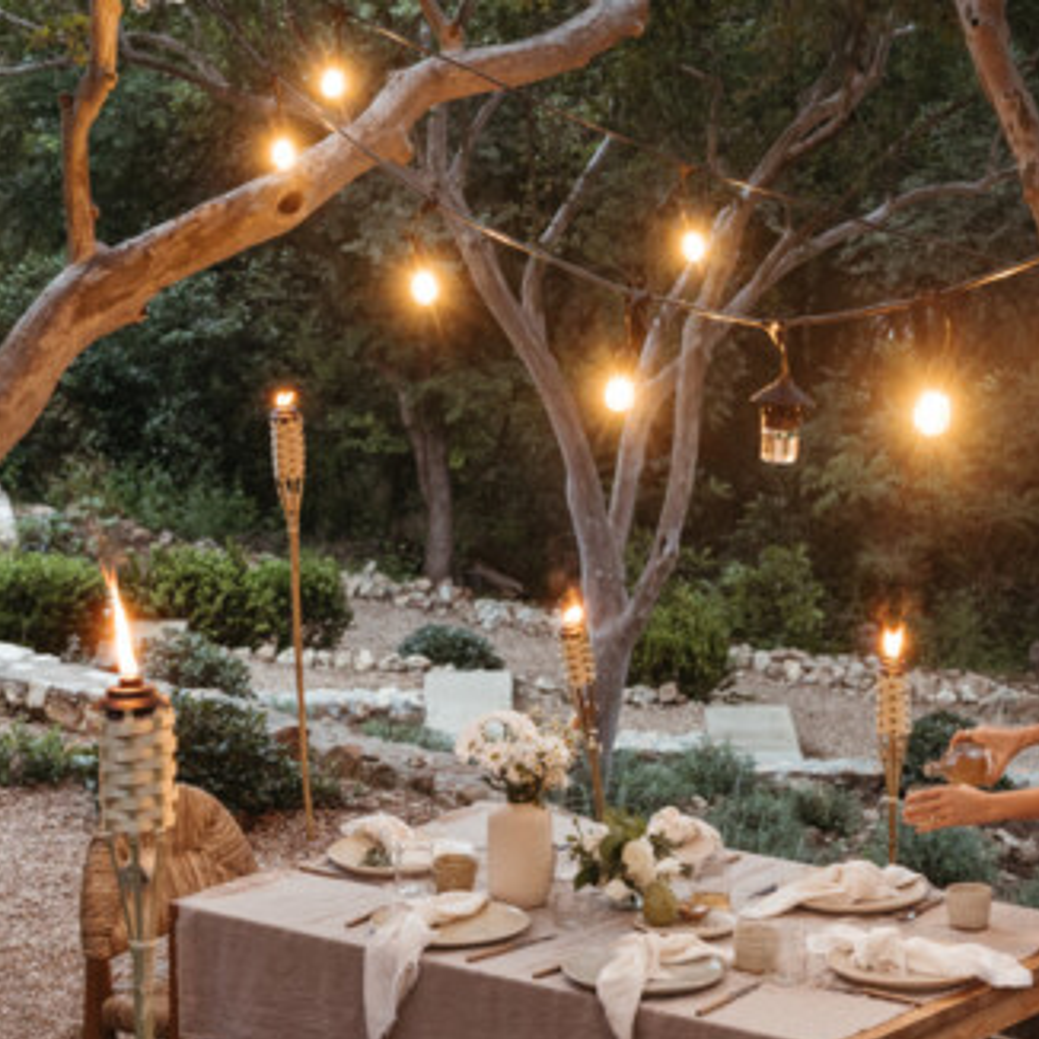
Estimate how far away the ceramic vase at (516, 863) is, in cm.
407.8
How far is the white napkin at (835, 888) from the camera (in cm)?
416.8
